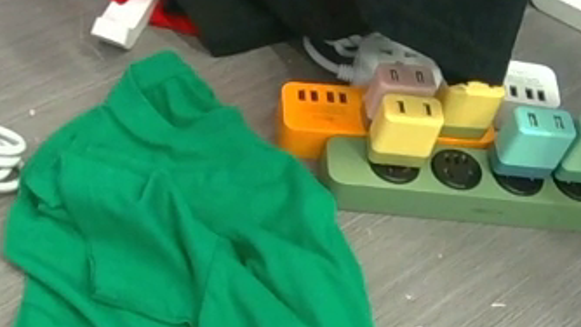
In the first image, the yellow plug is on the right.
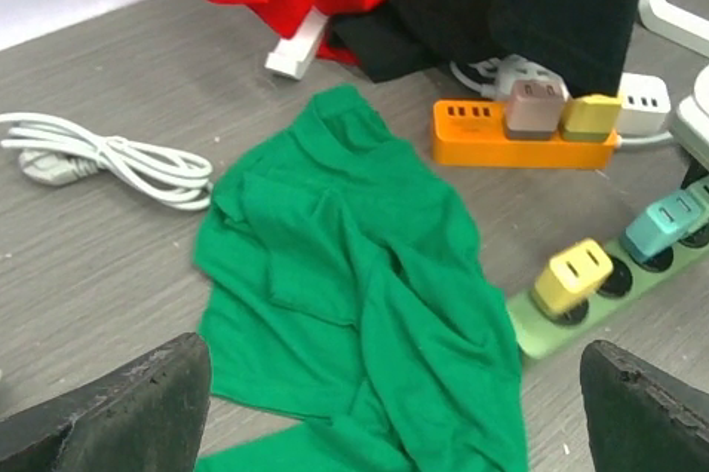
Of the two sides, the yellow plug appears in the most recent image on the right.
